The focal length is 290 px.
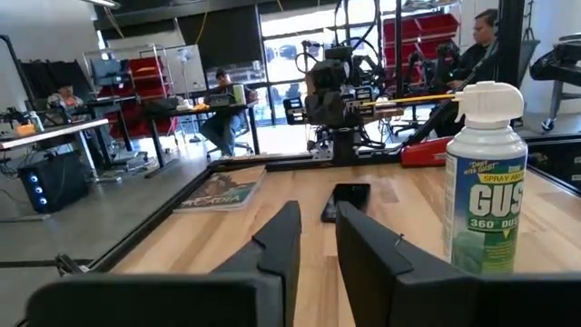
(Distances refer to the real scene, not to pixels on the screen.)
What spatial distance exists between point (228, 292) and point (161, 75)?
4.742 metres

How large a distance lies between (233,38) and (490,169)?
4.470 meters

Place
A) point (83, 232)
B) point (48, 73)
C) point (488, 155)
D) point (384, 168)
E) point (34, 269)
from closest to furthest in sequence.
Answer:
point (488, 155) → point (384, 168) → point (34, 269) → point (83, 232) → point (48, 73)

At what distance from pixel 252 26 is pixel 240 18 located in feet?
0.690

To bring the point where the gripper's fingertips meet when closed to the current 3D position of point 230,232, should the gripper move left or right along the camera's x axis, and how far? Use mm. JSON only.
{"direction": "left", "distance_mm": 116}

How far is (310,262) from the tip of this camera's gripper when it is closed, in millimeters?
305

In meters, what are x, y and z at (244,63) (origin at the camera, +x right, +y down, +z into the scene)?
(-0.701, -1.495, 4.268)

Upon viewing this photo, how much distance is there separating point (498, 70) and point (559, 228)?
1.267ft

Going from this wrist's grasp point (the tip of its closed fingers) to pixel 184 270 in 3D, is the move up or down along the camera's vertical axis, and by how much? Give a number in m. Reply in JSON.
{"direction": "down", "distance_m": 0.128}

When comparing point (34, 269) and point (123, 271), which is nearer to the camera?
point (123, 271)

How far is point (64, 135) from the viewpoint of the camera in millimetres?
3423

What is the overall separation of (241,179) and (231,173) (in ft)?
0.255

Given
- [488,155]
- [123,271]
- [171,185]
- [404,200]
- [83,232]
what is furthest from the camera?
[171,185]

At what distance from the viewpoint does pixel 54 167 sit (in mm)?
3088

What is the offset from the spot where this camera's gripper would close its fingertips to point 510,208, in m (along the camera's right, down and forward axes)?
(0.180, 0.018, 0.145)

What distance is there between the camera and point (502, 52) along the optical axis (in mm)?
615

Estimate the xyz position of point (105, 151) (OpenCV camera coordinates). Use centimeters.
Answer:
(-258.7, -20.6, 403.7)

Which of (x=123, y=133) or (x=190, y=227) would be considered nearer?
(x=190, y=227)

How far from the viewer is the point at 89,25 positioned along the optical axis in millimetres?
4366

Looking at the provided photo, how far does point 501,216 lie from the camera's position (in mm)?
257

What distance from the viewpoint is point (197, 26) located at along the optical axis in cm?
421.6

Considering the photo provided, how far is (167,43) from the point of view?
429.7 cm

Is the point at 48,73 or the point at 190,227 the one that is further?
the point at 48,73

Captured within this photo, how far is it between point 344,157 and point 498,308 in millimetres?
696

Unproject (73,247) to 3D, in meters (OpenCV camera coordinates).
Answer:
(-1.713, 0.634, 2.268)

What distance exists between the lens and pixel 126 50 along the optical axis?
13.876 ft

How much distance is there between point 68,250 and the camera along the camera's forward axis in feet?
7.324
